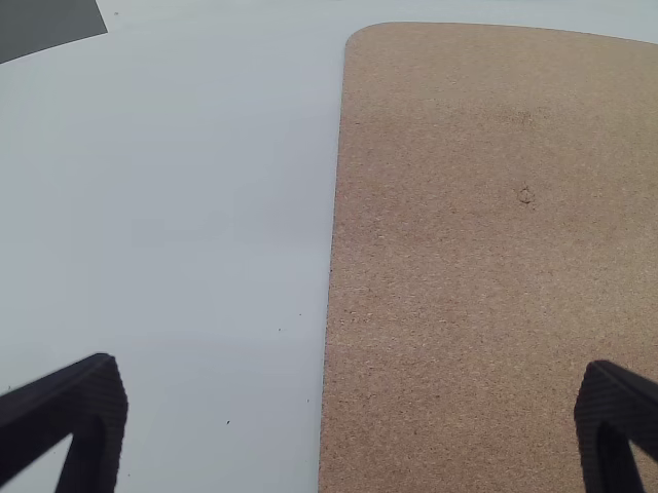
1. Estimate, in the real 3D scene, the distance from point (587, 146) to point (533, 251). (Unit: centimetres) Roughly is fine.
About 10 cm
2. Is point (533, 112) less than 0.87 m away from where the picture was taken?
Yes
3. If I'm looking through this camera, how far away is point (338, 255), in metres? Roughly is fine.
About 0.33 m
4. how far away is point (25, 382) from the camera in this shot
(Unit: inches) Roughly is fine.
About 12 in
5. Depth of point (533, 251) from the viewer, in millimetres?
About 325 mm
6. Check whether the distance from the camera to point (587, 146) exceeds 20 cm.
Yes
